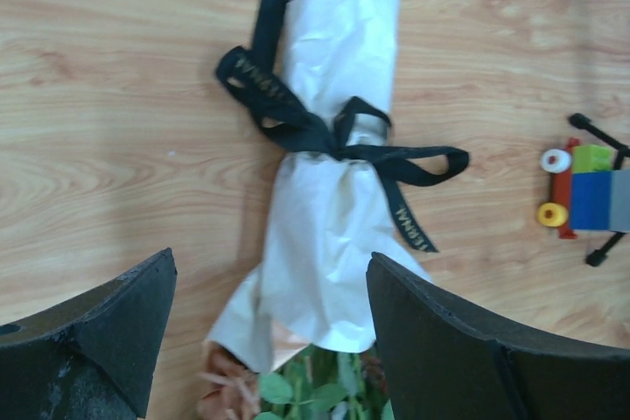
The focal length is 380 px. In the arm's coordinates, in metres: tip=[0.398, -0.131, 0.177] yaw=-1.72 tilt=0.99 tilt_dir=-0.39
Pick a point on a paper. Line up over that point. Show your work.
Paper: pixel (297, 305)
Going straight down, the gripper lands at: (199, 245)
Offset right in the image ≈ 0.058 m
Offset up in the image ≈ -0.040 m
Image right, in the arm's axes = (cos(yaw), sin(yaw)) = (cos(-1.72), sin(-1.72)) = (-0.149, -0.989)
Image up, in the arm's axes = (-sin(yaw), cos(yaw)) = (0.989, -0.149)
Move = offset right · image right + offset up · image up = 0.058 · (-0.149, -0.989) + (-0.040) · (0.989, -0.149) = (-0.048, -0.051) m
New position = tip + move = (0.398, -0.131) + (-0.048, -0.051) = (0.350, -0.182) m
Distance to move = √((-0.048)² + (-0.051)²) = 0.070 m
Already lined up (within 0.02 m)? 0.070 ≥ 0.02, so no
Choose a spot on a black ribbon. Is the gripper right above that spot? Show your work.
Black ribbon: pixel (294, 129)
Going straight down, the gripper lands at: (199, 245)
Offset right in the image ≈ 0.061 m
Offset up in the image ≈ 0.089 m
Image right, in the arm's axes = (cos(yaw), sin(yaw)) = (cos(-1.72), sin(-1.72)) = (-0.149, -0.989)
Image up, in the arm's axes = (-sin(yaw), cos(yaw)) = (0.989, -0.149)
Move = offset right · image right + offset up · image up = 0.061 · (-0.149, -0.989) + 0.089 · (0.989, -0.149) = (0.079, -0.074) m
New position = tip + move = (0.398, -0.131) + (0.079, -0.074) = (0.477, -0.205) m
Distance to move = √(0.079² + (-0.074)²) = 0.108 m
Lined up (within 0.02 m)? 0.108 ≥ 0.02, so no
